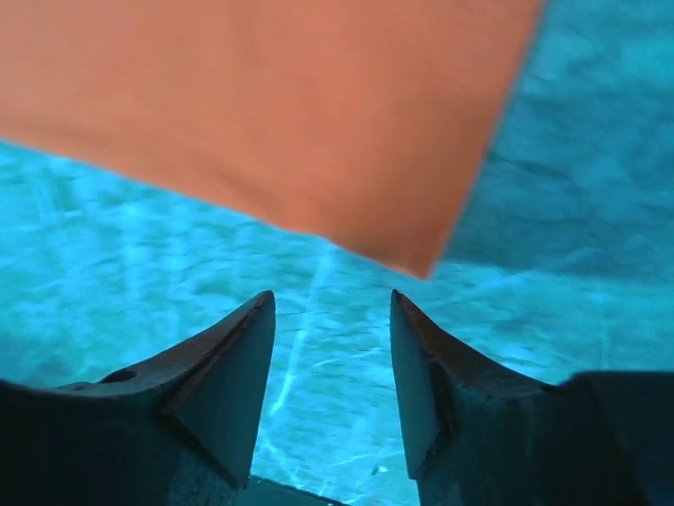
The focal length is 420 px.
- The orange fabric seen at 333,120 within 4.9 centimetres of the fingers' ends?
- no
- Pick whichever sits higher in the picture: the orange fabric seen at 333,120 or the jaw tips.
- the orange fabric seen at 333,120
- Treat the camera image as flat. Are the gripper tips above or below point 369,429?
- above
